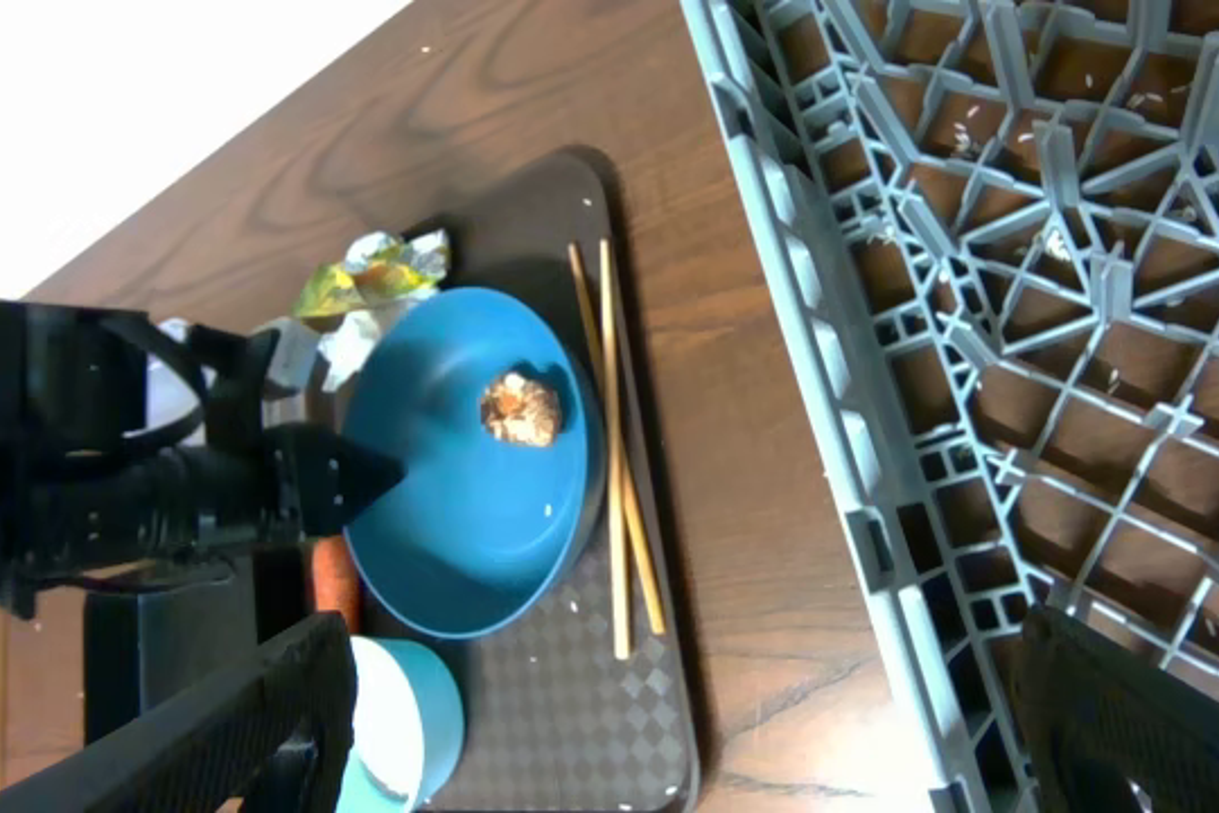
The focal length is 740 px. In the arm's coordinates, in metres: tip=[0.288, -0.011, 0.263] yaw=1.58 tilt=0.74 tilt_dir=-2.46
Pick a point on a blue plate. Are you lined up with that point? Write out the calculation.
Blue plate: at (468, 538)
Where the gripper would land if it went straight down: (985, 551)
Gap right in the picture ≈ -0.319 m
Gap up in the picture ≈ -0.005 m
Picture right, in the arm's axes = (cos(yaw), sin(yaw)) = (cos(1.58), sin(1.58)) = (-0.009, 1.000)
Picture up, in the arm's axes = (-sin(yaw), cos(yaw)) = (-1.000, -0.009)
Move = gap right × picture right + gap up × picture up = -0.319 × (-0.009, 1.000) + (-0.005) × (-1.000, -0.009) = (0.008, -0.319) m
Goal = tip + move = (0.288, -0.011) + (0.008, -0.319) = (0.296, -0.330) m
Distance to move = √(0.008² + (-0.319)²) = 0.319 m
Lined up (within 0.02 m)? 0.319 ≥ 0.02, so no
